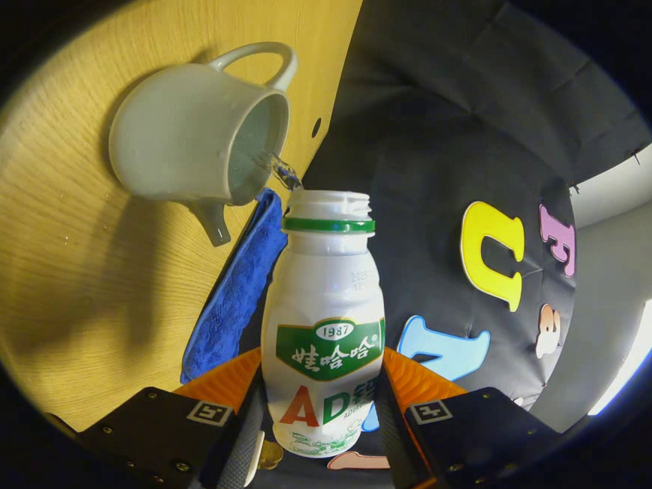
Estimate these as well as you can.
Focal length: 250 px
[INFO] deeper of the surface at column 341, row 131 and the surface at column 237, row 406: the surface at column 341, row 131
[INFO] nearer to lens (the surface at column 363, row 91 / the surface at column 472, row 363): the surface at column 472, row 363
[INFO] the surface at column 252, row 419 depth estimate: 6.7 cm
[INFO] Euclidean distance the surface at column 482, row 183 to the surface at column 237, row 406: 80.0 cm
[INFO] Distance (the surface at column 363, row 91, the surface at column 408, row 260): 54.3 cm
